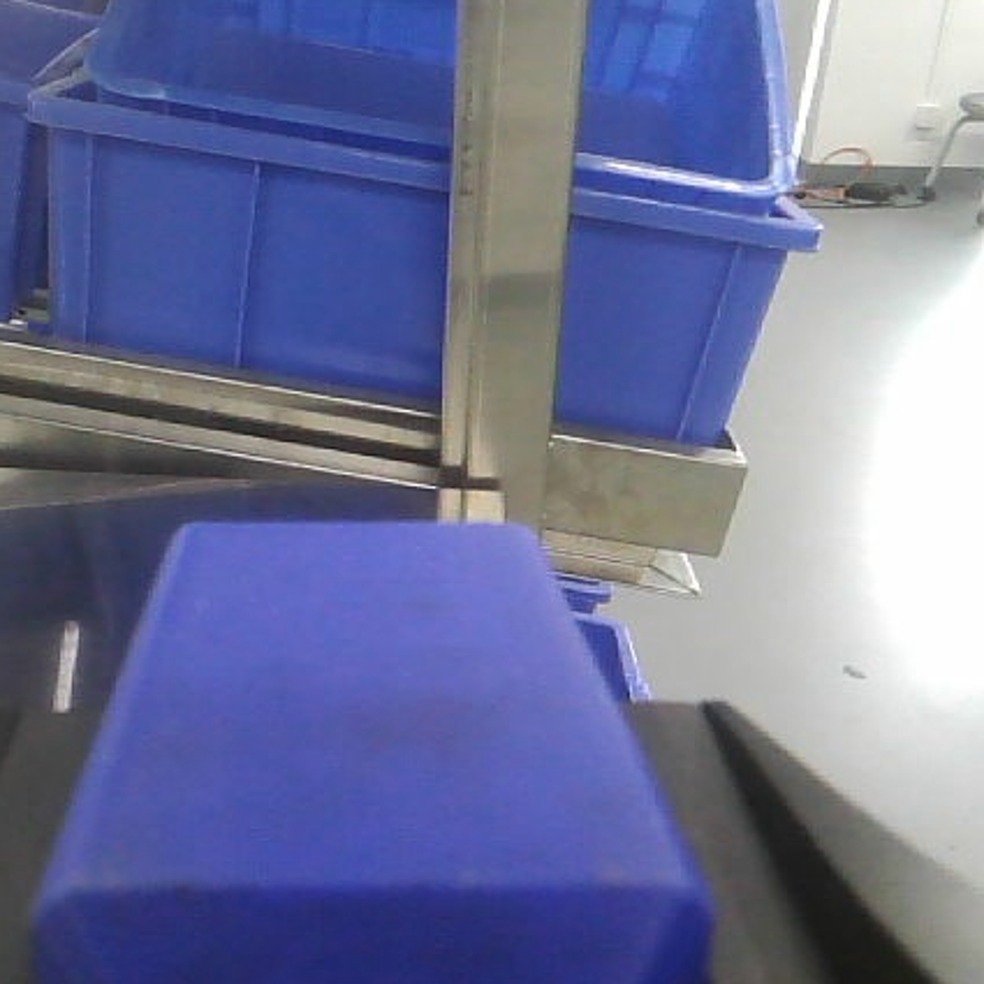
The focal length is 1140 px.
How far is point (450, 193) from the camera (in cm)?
61.1
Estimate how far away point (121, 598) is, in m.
0.557
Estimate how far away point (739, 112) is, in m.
0.779
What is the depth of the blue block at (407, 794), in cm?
7.7
